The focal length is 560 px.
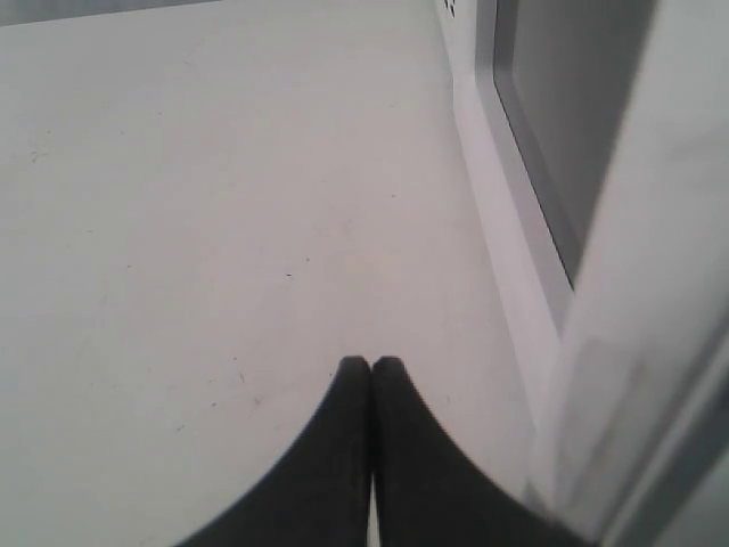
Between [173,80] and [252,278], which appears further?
[173,80]

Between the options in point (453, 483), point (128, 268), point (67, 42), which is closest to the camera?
point (453, 483)

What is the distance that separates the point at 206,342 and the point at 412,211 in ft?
0.489

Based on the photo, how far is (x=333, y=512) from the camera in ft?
0.214

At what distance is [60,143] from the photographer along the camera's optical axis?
0.452m

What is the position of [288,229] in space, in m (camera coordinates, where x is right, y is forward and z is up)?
(-0.046, 0.350, 0.012)

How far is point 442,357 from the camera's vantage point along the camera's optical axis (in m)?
0.267

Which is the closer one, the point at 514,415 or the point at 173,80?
the point at 514,415

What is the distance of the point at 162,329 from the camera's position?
294 millimetres

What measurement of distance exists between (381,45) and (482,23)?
240 millimetres

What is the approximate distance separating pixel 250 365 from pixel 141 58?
428 mm

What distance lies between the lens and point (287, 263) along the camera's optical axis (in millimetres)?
325

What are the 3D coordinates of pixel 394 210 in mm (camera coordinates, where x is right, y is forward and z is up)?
(21, 357, 24)

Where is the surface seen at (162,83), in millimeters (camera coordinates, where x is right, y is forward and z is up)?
(-187, 526, 153)

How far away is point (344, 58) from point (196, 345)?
1.158 feet

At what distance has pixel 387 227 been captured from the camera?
1.131ft

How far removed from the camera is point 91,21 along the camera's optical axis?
0.672 metres

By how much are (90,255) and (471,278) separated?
8.97 inches

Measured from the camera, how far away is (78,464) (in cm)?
23.9

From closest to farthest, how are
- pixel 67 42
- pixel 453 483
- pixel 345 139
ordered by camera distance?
pixel 453 483 < pixel 345 139 < pixel 67 42

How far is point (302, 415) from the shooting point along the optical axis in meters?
0.249

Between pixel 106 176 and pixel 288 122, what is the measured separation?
14.3 cm

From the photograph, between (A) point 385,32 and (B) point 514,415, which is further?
(A) point 385,32
